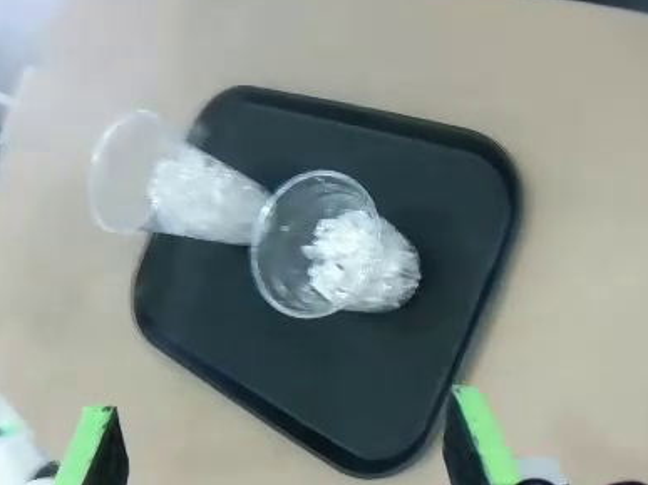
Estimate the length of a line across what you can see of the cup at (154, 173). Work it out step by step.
Physical span ≈ 14.1 cm
Endpoints: (91, 167), (258, 184)
Span in the image = √((258 - 91)² + (184 - 167)²) = 168 px
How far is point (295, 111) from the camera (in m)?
0.53
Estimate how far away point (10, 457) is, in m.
0.79
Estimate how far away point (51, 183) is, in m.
0.76
